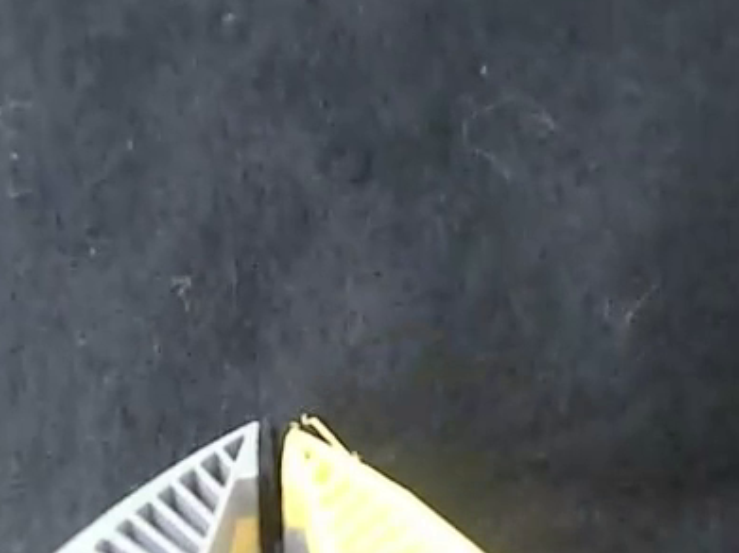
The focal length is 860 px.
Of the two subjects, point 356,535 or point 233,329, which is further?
point 233,329

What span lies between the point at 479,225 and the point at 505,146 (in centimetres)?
1.3

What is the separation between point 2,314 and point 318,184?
0.189 ft

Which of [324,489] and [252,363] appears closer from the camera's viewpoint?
[324,489]

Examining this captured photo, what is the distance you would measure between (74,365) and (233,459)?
0.037 metres

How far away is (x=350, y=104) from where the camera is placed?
136 millimetres

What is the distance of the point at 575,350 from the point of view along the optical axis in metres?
0.128

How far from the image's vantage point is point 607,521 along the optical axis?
4.94 inches

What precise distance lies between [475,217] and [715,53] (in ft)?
0.134

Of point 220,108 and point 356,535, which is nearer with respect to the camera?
point 356,535

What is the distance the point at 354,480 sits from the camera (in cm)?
11.2

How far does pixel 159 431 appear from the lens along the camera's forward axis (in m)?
0.135

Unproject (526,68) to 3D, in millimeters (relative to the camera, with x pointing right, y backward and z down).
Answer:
(23, -133, -31)

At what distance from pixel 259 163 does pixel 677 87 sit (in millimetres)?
63

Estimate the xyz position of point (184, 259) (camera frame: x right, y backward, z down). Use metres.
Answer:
(-0.030, -0.137, -0.003)

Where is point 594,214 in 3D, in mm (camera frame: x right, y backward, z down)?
(33, -130, -9)

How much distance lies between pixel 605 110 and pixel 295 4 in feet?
0.167

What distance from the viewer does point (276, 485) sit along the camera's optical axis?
13.1 centimetres

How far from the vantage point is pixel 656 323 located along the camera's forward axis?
5.00 inches

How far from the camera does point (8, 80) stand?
145mm

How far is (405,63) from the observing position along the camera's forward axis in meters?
0.136
